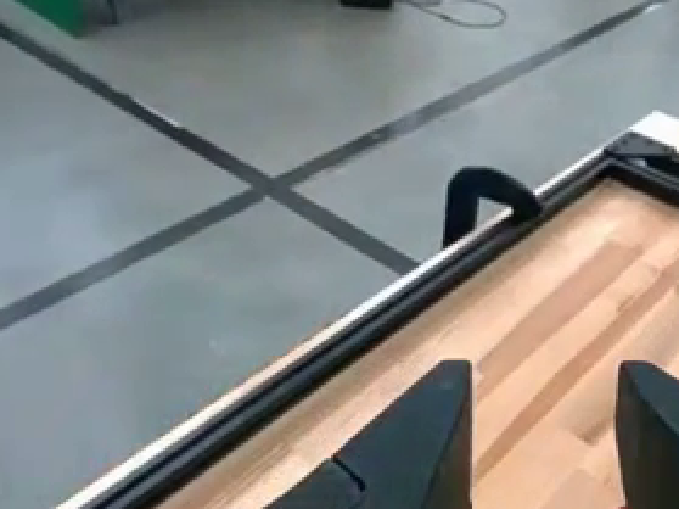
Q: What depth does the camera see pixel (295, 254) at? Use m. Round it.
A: approximately 2.20 m
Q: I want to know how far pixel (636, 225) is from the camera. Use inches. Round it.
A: approximately 30 in
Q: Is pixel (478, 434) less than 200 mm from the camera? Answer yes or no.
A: no
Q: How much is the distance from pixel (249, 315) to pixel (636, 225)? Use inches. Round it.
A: approximately 54 in
